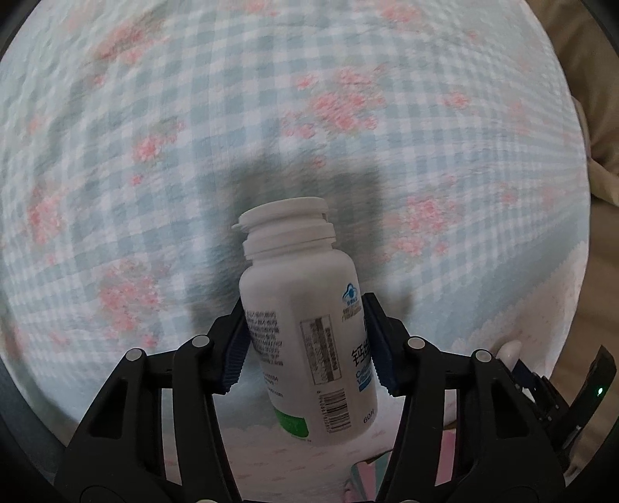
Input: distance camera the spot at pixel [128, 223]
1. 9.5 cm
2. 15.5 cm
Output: 1
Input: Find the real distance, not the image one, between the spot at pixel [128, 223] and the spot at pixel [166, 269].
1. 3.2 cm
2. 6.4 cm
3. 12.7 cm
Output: 1
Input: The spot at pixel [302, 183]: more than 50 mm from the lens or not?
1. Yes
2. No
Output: 1
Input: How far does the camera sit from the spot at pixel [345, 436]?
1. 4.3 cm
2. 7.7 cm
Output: 2
